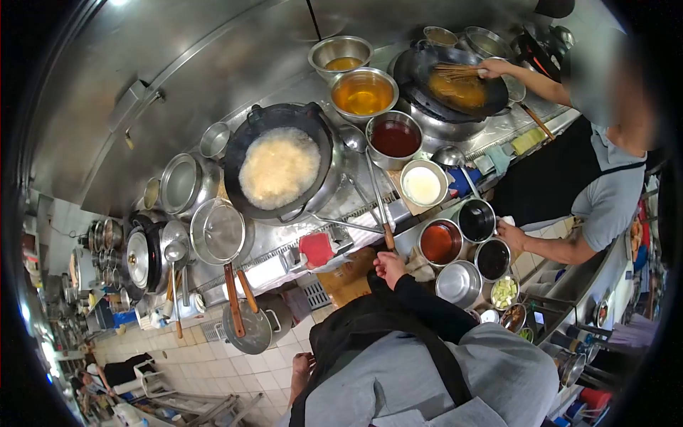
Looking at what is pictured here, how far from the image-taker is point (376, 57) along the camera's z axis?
39.45 inches

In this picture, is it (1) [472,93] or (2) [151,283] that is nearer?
(1) [472,93]

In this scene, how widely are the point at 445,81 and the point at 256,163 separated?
0.910 metres

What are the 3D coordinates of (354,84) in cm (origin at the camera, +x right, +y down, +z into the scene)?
(4.8, -49.9, 74.3)

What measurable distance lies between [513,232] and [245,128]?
1145mm

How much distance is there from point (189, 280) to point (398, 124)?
1.201 m

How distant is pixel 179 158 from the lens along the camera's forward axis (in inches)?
34.30

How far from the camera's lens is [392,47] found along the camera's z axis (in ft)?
3.464

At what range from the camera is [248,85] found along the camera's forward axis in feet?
3.238

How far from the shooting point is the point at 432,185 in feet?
2.375

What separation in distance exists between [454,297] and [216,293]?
3.255 feet

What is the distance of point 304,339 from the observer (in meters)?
1.449

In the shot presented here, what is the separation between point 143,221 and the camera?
36.20 inches

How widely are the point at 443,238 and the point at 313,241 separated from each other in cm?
46.5

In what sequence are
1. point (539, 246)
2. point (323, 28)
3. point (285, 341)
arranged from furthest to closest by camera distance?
point (285, 341)
point (323, 28)
point (539, 246)

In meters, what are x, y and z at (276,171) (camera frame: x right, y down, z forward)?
(-0.245, -0.156, 0.788)

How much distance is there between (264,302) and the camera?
0.946 metres

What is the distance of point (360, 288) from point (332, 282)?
201 millimetres

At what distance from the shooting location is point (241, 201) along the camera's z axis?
0.746 m

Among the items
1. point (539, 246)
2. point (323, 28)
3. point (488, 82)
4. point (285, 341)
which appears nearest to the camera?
point (539, 246)

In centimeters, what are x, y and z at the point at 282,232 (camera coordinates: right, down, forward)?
(-24.4, 7.9, 86.8)

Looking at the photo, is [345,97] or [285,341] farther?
[285,341]
